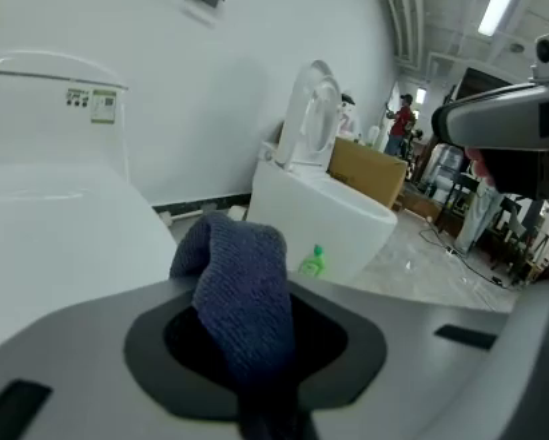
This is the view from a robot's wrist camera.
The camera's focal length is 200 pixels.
So how far away from us is the surface at (x=432, y=210) in this picture, in m? Digits only. 3.0
Hey, which is nearer the camera, the surface at (x=421, y=145) or the surface at (x=386, y=252)? surface at (x=386, y=252)
Kindly provide the distance between the surface at (x=386, y=252) and the surface at (x=335, y=137). Answer in m. Digits only. 1.0
Is it the case that the surface at (x=393, y=96) is closer to the camera than the surface at (x=358, y=31)? no
Please tell me the depth of the surface at (x=334, y=158) as seen from the camera. Answer in m. Digits only. 1.1
Distance of the surface at (x=335, y=137) from camera < 0.5 metres? no
